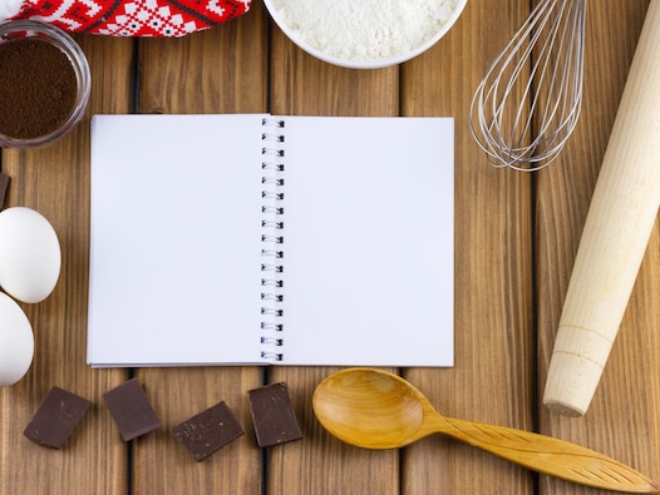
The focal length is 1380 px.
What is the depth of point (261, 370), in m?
0.827
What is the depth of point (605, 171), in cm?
80.8
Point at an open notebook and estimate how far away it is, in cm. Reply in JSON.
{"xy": [271, 239], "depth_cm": 82.9}
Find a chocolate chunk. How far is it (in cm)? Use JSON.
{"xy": [208, 431], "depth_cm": 81.0}
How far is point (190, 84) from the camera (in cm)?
83.9
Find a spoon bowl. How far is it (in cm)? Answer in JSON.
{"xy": [372, 409], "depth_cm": 81.5}
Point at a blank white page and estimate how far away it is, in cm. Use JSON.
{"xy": [368, 242], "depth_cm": 82.9}
